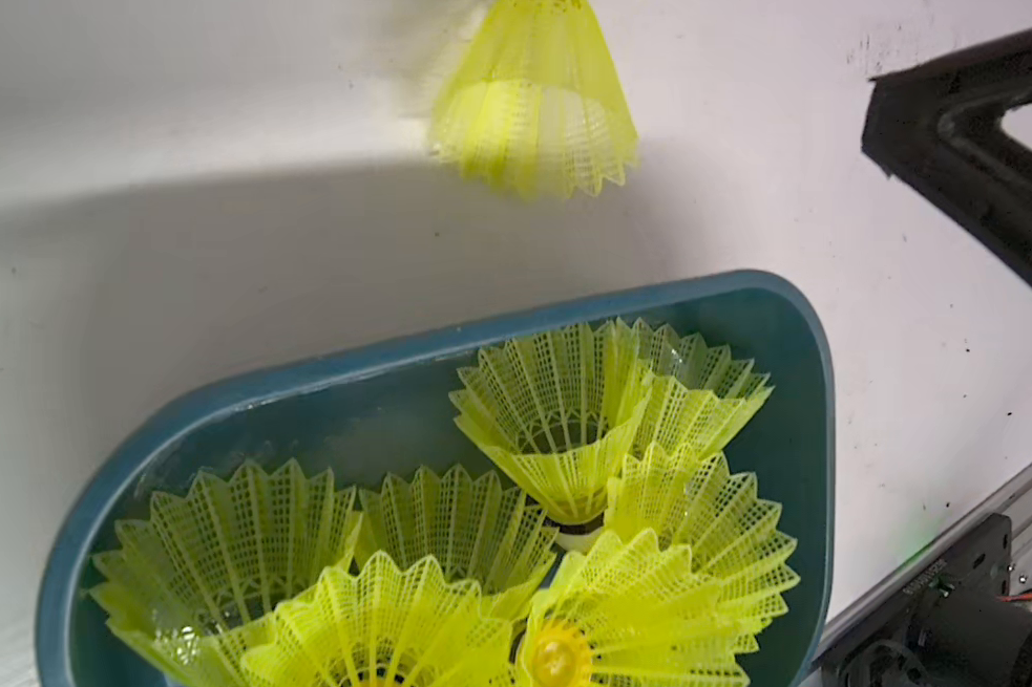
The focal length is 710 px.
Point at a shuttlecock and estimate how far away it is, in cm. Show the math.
Location: (534, 127)
Endpoints: (475, 37), (629, 115)
Apparent size = sqrt((629 - 475)**2 + (115 - 37)**2) = 173 px
Real size ~ 4.9 cm
Distance from the camera = focal length * real size / apparent size = 710 * 4.9 / 173 = 20.1 cm
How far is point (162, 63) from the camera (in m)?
0.180
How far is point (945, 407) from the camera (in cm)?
43.6
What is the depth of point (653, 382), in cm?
23.1
